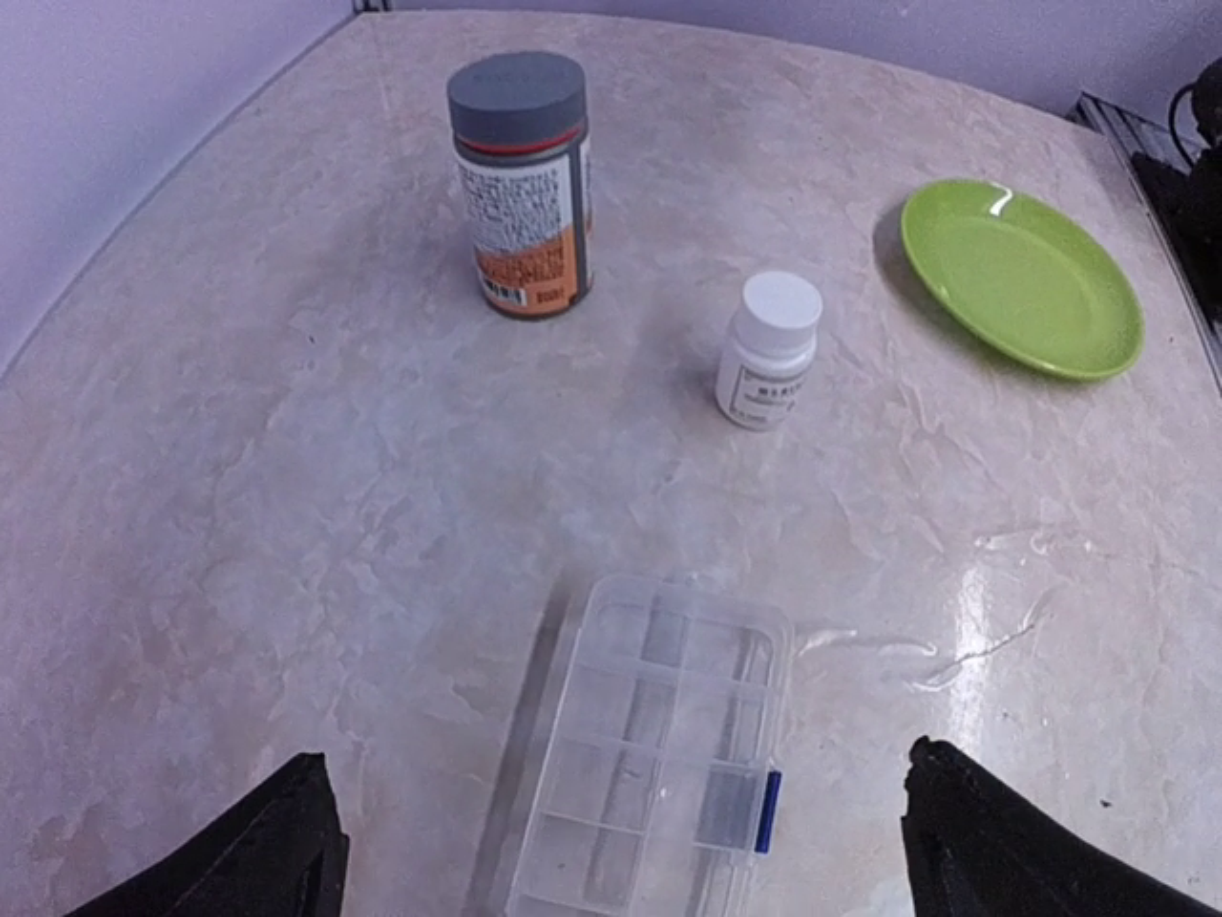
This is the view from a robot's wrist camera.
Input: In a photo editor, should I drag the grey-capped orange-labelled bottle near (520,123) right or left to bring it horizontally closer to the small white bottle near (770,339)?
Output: right
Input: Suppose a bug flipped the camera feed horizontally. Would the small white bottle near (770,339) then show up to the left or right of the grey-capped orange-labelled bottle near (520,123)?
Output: left
